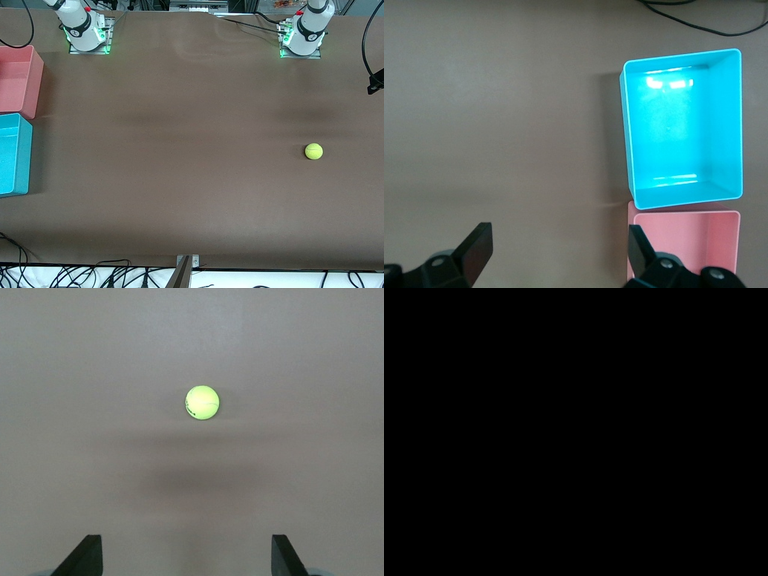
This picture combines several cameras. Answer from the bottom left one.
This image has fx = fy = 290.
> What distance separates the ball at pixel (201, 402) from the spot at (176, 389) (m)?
0.079 metres
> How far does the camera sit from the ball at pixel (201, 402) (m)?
0.534 metres
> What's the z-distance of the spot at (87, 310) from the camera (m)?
0.560 metres
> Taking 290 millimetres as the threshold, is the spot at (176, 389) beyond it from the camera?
Yes
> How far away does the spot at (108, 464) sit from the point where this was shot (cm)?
62.9 centimetres
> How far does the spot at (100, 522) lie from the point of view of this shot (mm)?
661 millimetres
